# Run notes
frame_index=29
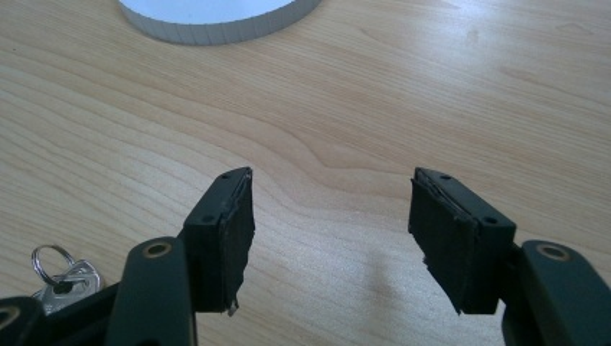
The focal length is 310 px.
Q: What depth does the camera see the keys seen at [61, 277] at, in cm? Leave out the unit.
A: 12.5
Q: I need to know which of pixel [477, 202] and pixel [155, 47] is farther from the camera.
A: pixel [155, 47]
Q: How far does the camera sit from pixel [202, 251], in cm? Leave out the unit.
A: 6.9
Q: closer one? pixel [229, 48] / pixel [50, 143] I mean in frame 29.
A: pixel [50, 143]
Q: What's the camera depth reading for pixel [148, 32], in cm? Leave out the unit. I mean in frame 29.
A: 21.7
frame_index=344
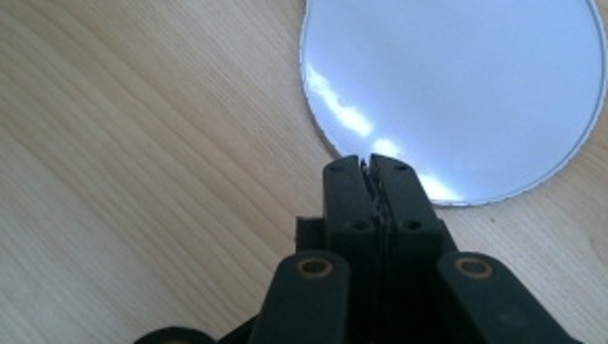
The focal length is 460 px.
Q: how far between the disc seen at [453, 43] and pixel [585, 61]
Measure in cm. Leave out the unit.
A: 7.3
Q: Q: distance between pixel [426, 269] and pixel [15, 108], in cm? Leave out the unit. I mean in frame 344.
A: 28.0
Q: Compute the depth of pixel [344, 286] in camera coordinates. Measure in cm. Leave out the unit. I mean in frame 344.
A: 6.7
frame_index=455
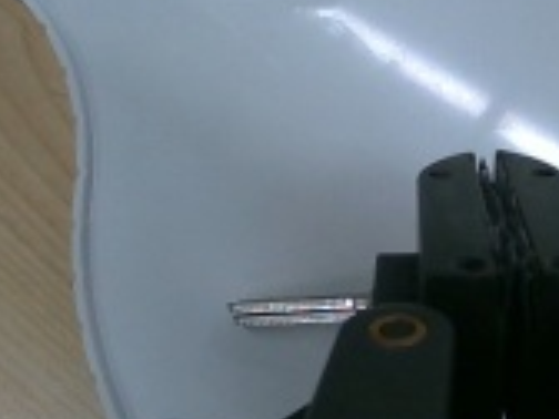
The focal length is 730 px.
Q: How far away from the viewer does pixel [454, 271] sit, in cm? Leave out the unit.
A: 7.8
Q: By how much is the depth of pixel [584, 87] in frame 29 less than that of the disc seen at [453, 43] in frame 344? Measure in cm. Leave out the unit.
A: 6.8
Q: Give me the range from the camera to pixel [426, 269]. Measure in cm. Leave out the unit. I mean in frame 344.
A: 8.0
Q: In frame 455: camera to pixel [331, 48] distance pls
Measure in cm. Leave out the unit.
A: 14.3
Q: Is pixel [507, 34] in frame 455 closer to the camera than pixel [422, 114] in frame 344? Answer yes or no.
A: yes
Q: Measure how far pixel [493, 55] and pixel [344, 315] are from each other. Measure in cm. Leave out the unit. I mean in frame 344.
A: 22.7
